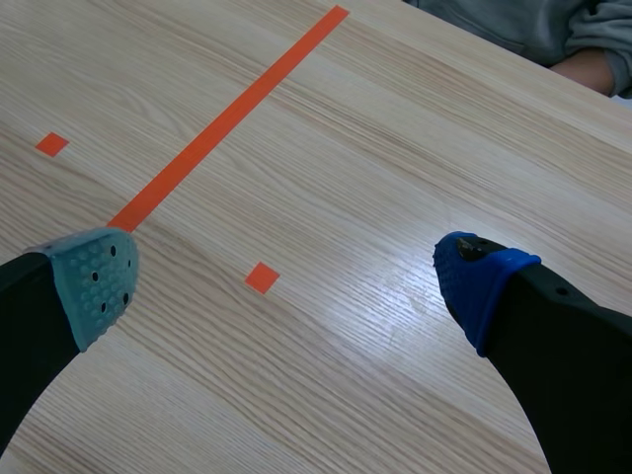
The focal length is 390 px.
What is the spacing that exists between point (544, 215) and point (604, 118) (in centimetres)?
18.0

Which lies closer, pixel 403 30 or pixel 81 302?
pixel 81 302

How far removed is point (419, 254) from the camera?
0.331 meters

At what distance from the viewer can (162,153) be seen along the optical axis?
1.117 ft

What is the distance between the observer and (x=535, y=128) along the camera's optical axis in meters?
0.417

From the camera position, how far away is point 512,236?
0.350 m

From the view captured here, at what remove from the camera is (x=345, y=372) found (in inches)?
10.98

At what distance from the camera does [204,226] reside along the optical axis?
0.315m

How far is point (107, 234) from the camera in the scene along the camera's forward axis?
96mm

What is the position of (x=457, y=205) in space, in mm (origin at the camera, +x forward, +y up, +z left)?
(358, 27, -126)

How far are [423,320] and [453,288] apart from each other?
0.693 feet

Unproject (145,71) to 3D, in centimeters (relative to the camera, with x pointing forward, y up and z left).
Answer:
(38.0, 16.3, 17.5)

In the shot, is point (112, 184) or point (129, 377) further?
point (112, 184)

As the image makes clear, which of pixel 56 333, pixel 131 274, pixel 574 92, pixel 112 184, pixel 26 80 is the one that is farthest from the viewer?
pixel 574 92

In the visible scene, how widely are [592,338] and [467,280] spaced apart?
0.112 feet

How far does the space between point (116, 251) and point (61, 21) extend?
0.431 m

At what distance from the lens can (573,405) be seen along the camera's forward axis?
2.80 inches

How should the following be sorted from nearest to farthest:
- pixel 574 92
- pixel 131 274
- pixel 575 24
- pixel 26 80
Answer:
pixel 131 274
pixel 26 80
pixel 574 92
pixel 575 24

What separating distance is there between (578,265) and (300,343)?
260mm

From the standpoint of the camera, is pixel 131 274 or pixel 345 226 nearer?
pixel 131 274

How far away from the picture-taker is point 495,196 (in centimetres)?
36.9

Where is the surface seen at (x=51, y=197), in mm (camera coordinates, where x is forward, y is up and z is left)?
(308, 31, 218)

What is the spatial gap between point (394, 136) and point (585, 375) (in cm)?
34.1
